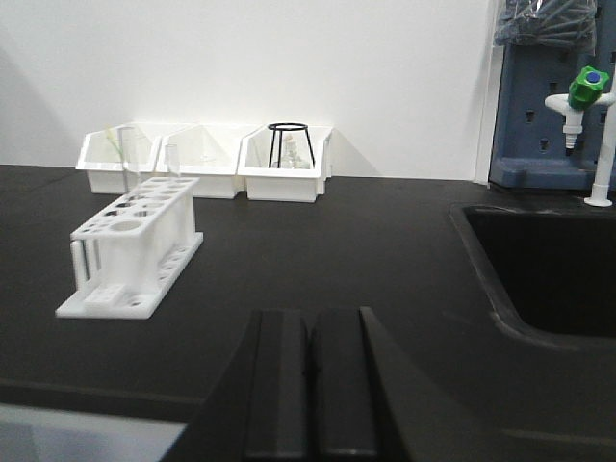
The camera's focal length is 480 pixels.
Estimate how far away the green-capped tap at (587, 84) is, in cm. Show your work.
Actual size ≈ 5.8 cm
Edges: (575, 109), (595, 70)
Size in pixels = √((595 - 575)² + (109 - 70)²) = 44 px
Depth = focal length · actual size / size in pixels = 480 · 5.8 / 44 = 63.3 cm
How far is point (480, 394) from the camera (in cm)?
39.6
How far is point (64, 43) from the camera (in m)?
1.099
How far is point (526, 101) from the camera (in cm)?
96.7
